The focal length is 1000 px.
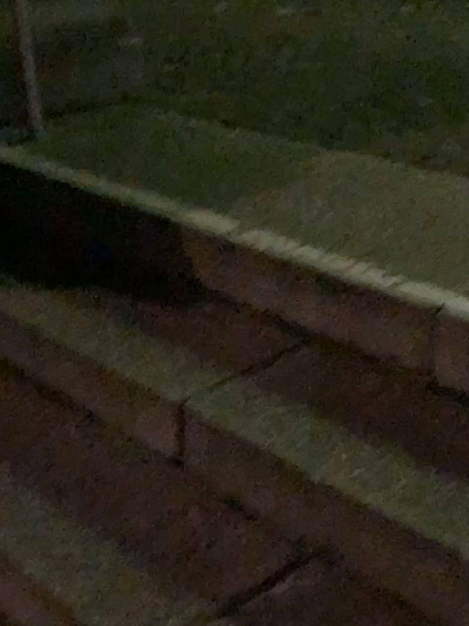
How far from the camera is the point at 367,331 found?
69.0 inches

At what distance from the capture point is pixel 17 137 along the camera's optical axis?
2.83m

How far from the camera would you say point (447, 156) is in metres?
2.48

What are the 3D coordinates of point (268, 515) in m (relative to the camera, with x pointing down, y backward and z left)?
(0.32, -1.57, -0.05)

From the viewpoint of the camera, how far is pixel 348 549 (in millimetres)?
1464

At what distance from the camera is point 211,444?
1695mm

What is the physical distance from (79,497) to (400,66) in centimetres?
223

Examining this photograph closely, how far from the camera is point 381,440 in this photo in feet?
5.13

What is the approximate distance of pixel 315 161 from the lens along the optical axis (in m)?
2.34

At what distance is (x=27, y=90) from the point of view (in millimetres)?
2932

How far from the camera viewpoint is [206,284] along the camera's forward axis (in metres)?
2.02

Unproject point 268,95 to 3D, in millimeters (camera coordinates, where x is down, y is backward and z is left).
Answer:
(-682, -3133, -106)

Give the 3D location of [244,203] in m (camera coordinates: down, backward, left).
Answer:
(-0.24, -2.20, -0.02)
